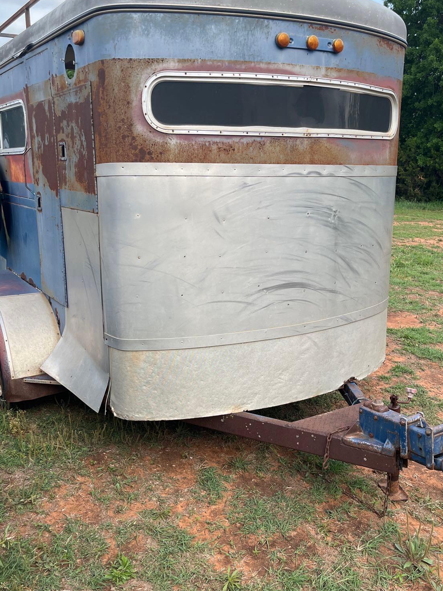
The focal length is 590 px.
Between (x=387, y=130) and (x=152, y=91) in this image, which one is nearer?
(x=152, y=91)

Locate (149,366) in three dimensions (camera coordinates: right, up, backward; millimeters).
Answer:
(-411, -403, -3367)

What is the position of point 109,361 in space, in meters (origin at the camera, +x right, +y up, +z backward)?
(-0.66, -0.39, -3.49)

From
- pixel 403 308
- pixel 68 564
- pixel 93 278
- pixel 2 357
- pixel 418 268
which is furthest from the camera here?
pixel 418 268

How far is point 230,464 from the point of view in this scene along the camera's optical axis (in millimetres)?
3929

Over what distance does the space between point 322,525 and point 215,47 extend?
2.65m

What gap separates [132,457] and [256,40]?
269 cm

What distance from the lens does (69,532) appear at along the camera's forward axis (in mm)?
3194

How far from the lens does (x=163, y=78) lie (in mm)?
3134

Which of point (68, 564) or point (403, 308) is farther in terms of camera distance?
point (403, 308)

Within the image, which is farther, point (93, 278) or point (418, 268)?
point (418, 268)

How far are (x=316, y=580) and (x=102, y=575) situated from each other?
3.41 feet

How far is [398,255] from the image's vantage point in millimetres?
11851

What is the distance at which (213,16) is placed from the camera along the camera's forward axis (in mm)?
3118

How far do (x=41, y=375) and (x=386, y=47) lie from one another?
3.22 m

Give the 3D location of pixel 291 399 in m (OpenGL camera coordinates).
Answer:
(0.44, -0.65, -3.70)

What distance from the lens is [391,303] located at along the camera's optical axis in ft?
27.5

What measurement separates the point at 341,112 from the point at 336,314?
4.06 feet

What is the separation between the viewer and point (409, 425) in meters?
3.00

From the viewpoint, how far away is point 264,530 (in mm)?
3238

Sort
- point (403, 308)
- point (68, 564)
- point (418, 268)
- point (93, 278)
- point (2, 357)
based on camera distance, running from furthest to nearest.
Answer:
point (418, 268) → point (403, 308) → point (2, 357) → point (93, 278) → point (68, 564)

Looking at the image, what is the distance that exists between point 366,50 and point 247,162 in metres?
1.10

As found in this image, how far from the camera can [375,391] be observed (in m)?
5.23
